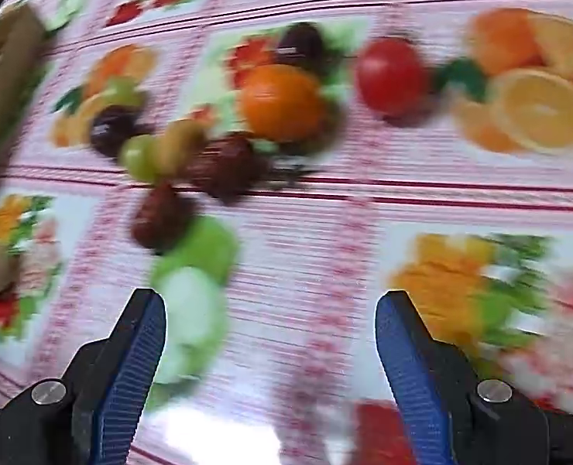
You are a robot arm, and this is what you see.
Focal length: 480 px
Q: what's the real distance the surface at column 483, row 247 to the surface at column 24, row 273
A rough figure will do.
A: 9 inches.
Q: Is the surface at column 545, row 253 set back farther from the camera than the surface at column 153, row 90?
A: Nope.
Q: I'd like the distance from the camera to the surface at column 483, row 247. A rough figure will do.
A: 6 inches.
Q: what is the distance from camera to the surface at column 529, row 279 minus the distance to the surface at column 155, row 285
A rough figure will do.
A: -2 inches.
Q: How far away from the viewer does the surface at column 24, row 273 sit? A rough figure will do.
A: 9 inches.
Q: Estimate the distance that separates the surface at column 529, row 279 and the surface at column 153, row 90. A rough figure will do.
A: 9 inches.
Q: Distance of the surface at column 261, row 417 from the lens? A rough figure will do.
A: 6 inches.
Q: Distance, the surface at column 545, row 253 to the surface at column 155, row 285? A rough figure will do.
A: 6 inches.
